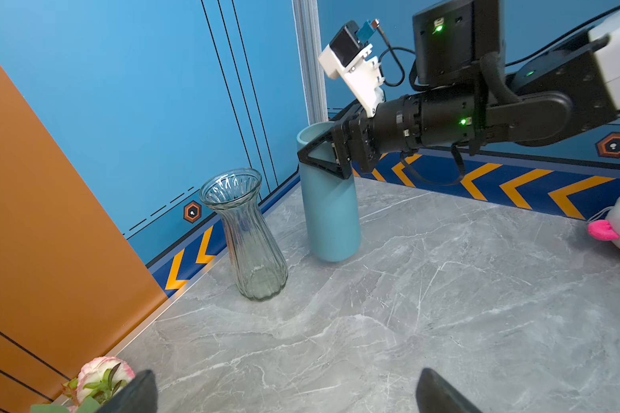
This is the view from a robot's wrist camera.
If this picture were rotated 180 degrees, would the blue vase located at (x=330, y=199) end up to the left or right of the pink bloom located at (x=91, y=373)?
Left.

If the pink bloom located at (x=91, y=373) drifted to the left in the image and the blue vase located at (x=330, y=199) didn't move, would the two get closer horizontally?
No.

